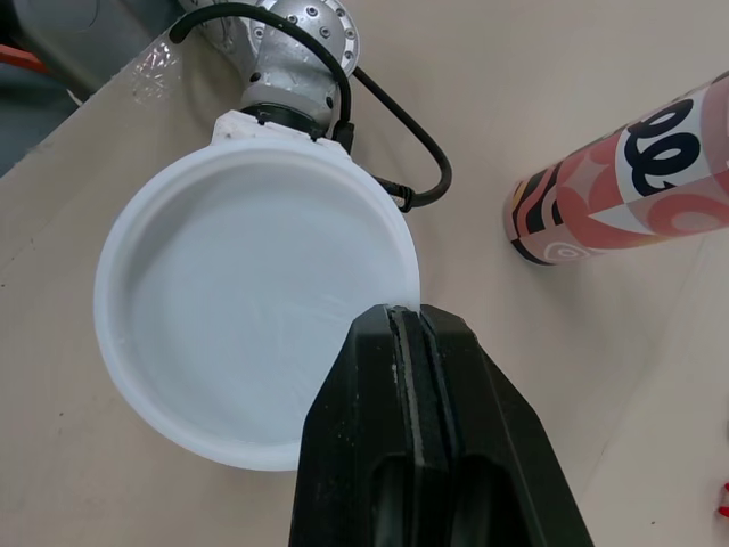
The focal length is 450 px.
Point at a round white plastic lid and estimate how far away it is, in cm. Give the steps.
Pixel: (242, 262)
Edge pixels: (147, 420), (348, 157)
Apparent size = sqrt((348 - 147)^2 + (420 - 157)^2) = 331 px
Actual size ≈ 6.8 cm
Depth = focal length * actual size / apparent size = 450 * 6.8 / 331 = 9.2 cm
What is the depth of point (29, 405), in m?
0.201
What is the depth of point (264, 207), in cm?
9.9
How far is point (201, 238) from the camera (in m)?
0.097
